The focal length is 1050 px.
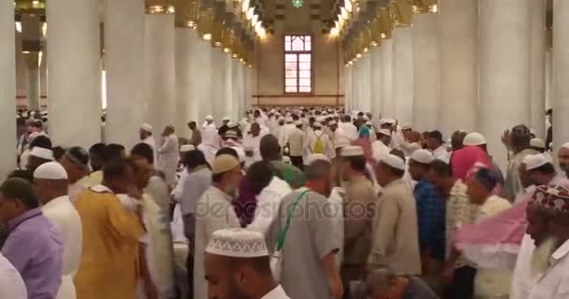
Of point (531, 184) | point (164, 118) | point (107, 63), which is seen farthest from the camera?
point (164, 118)

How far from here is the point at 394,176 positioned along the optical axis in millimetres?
7684

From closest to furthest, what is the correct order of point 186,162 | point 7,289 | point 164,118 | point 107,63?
1. point 7,289
2. point 186,162
3. point 107,63
4. point 164,118

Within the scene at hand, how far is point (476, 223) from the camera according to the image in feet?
20.5

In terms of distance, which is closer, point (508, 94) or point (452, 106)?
point (508, 94)

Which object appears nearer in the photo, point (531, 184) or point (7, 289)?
point (7, 289)

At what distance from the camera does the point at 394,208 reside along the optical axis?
7.50 m

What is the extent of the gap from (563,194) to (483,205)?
2.18 metres

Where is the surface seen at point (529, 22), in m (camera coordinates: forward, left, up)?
(14.00, -3.25, 1.69)

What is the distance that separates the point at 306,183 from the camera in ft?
24.6

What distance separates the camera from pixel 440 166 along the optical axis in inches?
321

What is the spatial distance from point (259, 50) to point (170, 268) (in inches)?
1831

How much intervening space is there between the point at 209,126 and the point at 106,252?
1148 cm

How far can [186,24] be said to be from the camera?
24.2 meters

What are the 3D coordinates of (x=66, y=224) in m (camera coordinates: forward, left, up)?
(5.98, 1.24, -0.43)

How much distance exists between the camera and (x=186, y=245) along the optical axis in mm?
9484

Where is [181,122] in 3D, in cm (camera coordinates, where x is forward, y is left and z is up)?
(2391, 235, 61)

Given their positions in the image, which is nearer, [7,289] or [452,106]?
[7,289]

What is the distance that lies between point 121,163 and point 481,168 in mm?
2431

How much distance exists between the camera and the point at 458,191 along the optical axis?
7.92 m

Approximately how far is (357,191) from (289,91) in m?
46.6

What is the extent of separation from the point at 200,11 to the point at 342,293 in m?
19.7

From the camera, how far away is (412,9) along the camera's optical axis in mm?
23984
